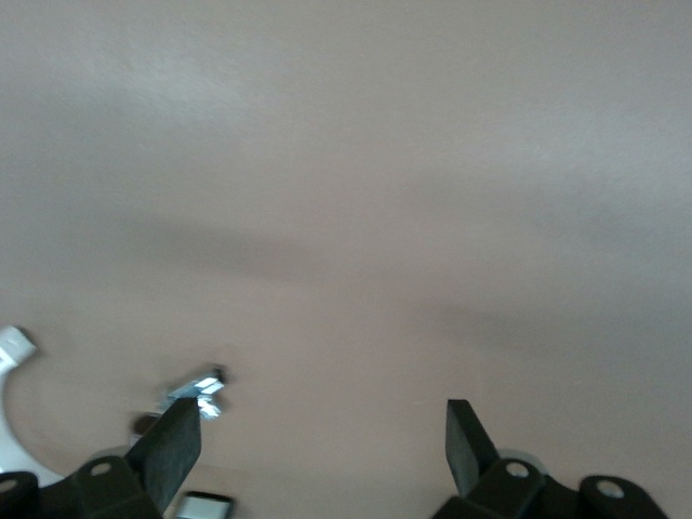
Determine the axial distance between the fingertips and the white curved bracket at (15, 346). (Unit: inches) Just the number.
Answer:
7.5
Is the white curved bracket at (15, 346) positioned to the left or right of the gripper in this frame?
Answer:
left
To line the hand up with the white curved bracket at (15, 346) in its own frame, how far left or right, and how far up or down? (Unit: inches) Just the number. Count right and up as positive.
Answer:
-10.9, -1.0
